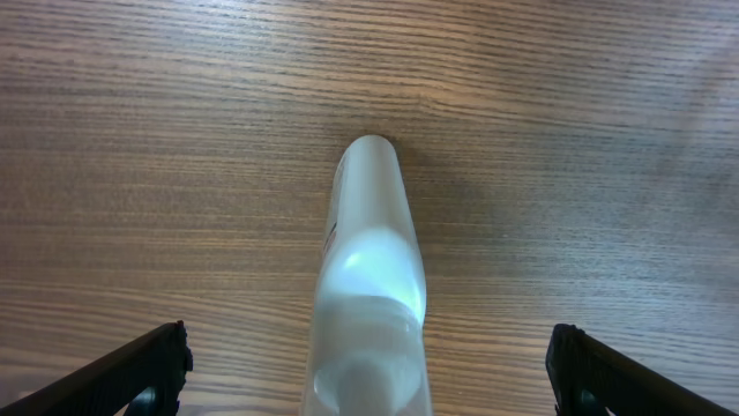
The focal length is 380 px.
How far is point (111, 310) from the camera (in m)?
0.23
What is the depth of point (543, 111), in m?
0.17
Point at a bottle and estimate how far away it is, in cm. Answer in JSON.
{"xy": [365, 377], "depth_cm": 8.2}
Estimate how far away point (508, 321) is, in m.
0.23
